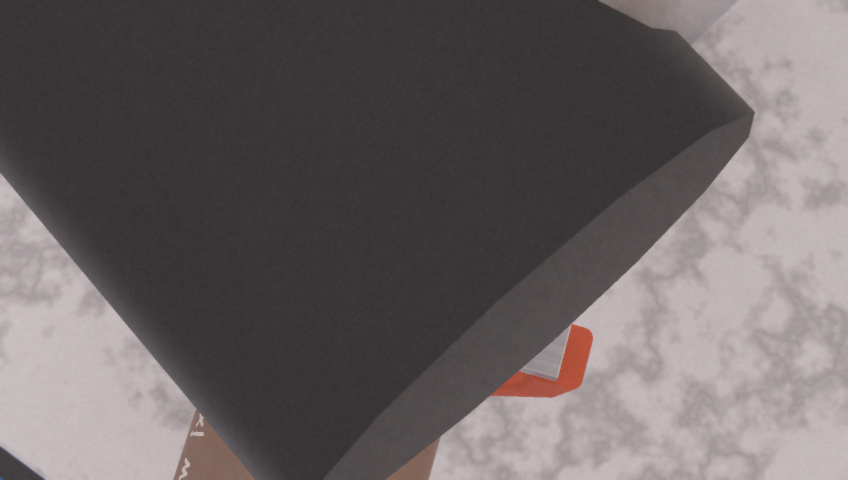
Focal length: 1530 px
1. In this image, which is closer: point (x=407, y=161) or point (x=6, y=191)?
Point (x=407, y=161) is the nearer one.
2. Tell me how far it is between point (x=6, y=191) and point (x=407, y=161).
Around 0.506 m.
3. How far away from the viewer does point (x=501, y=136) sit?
Approximately 0.201 m.
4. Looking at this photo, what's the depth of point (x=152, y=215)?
It's 0.215 m away.
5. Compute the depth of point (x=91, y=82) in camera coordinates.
Looks like 0.213 m.
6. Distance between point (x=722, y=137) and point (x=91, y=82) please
Straight line: 0.092 m.
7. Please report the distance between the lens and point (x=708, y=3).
Around 0.234 m.
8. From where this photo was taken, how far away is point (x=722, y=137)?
That's 0.227 m.
